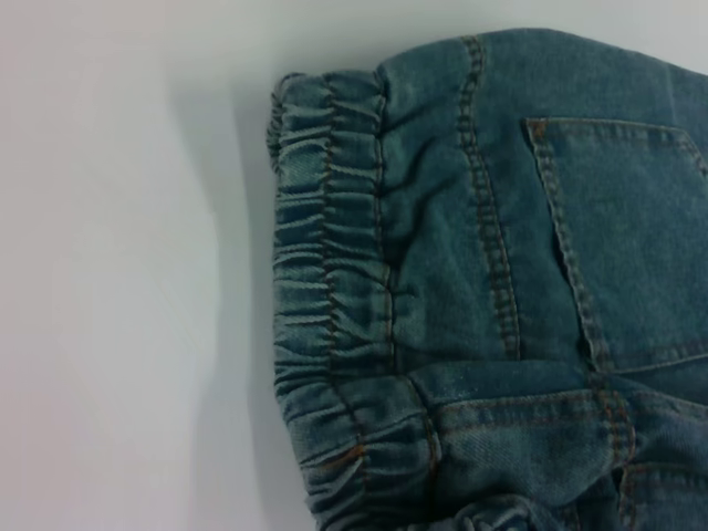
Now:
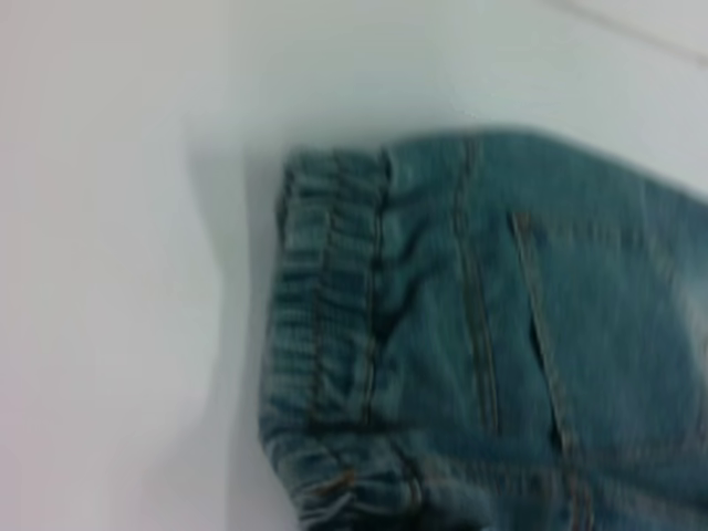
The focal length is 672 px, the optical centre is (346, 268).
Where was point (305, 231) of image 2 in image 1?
[302, 165]
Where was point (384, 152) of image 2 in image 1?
[381, 71]
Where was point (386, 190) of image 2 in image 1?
[385, 111]
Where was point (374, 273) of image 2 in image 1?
[379, 199]
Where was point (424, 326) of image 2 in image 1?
[436, 248]
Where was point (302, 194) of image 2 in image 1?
[295, 126]
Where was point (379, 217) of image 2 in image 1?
[380, 140]
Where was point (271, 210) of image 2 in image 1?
[268, 146]
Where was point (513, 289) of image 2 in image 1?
[531, 199]
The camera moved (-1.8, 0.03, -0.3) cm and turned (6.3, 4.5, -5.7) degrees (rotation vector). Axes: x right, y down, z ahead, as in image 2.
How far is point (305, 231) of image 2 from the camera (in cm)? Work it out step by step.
In image 1: (302, 165)
Lens distortion: small
Corrected for the turn = (302, 165) rotated by (-6.3, -4.5, 5.7) degrees = (256, 233)
Disparity in x = 256 - 305 = -49 px
Pixels from centre = 256 - 346 = -90 px
Depth = (focal length × move right - pixels from centre × move ahead) / disparity = (672 × (-1.8) - (-90) × (-0.3)) / (-49) = (-1209.6 - 27) / (-49) = -1236.6 / (-49) = 25.2 cm
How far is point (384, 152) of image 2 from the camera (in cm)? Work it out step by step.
In image 1: (381, 71)
Lens distortion: small
Corrected for the turn = (381, 71) rotated by (-6.3, -4.5, 5.7) degrees = (343, 151)
Disparity in x = 343 - 384 = -41 px
Pixels from centre = 343 - 346 = -3 px
Depth = (focal length × move right - pixels from centre × move ahead) / disparity = (672 × (-1.8) - (-3) × (-0.3)) / (-41) = (-1209.6 - 0.9) / (-41) = -1210.5 / (-41) = 29.5 cm
